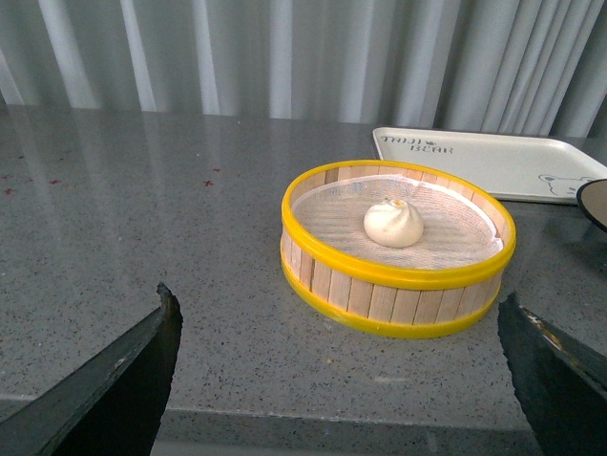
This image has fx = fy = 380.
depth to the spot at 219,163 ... 609 mm
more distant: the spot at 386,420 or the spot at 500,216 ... the spot at 500,216
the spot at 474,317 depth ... 319 mm
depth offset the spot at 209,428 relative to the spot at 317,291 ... -72 mm
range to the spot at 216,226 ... 445 mm
